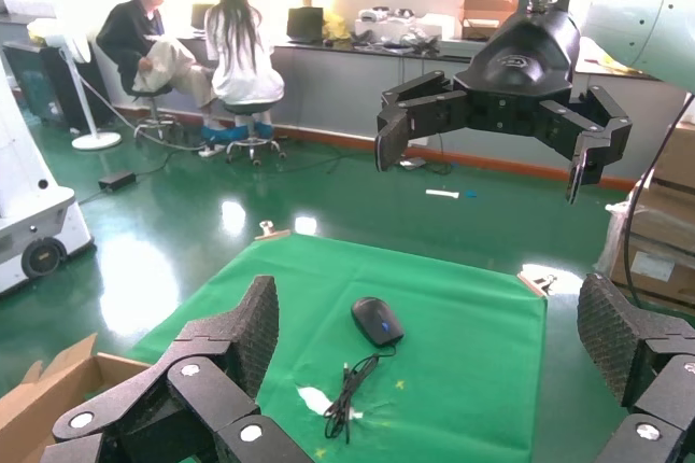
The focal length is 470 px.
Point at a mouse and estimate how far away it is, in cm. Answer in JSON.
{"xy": [377, 319], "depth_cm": 74.8}
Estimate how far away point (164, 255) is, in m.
2.523
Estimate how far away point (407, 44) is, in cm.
351.1
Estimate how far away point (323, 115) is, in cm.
385.9
